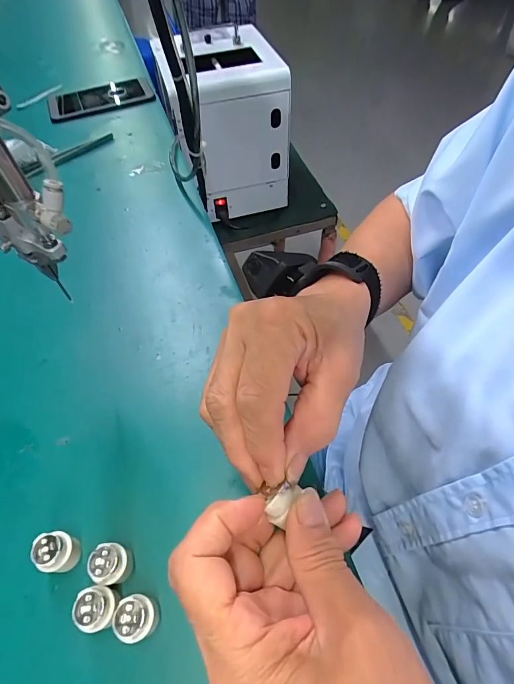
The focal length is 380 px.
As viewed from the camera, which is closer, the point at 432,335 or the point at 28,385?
the point at 432,335

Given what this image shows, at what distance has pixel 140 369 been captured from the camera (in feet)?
1.061

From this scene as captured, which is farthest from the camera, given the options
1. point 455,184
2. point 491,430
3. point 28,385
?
point 28,385

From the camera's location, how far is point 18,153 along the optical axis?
19.68 inches

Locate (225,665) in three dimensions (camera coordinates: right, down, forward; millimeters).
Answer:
(-11, 111, 131)

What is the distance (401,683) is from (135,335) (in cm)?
29.2

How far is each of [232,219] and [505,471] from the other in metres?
0.760

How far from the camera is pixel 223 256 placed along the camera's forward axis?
0.394m

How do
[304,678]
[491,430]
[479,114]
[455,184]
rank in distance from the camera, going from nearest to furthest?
[304,678] → [491,430] → [455,184] → [479,114]

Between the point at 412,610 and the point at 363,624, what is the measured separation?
213 millimetres

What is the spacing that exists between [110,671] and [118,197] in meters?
0.453

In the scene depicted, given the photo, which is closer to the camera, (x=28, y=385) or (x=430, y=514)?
(x=430, y=514)

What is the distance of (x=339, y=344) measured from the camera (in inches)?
7.62

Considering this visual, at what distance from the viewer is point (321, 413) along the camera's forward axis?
0.589 feet

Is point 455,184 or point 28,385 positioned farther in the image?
point 28,385

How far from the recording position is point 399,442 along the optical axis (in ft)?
0.933

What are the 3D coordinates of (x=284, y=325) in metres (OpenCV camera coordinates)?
(0.013, -0.007, 0.174)

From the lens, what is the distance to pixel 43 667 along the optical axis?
210 mm

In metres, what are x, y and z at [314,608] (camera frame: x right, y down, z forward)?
(0.022, 0.103, 0.146)

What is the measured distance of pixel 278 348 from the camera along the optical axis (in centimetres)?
17.1

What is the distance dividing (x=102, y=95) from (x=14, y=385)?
58.1cm

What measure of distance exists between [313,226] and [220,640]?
82.7cm

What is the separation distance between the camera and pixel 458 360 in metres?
0.235
